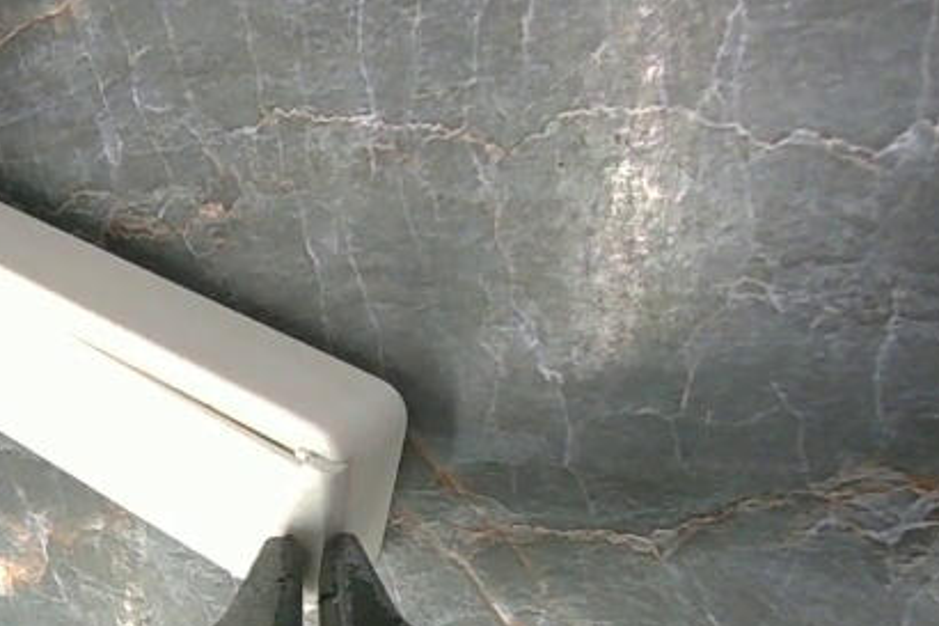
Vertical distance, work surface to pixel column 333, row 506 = 20 millimeters
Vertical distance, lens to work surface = 121 millimeters
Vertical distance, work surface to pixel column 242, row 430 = 22 millimeters
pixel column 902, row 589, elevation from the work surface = 0 millimeters
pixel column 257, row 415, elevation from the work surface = 22 millimeters
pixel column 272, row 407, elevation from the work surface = 21 millimeters
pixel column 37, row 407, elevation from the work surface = 23 millimeters
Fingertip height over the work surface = 18 millimeters
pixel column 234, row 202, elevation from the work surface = 0 millimeters
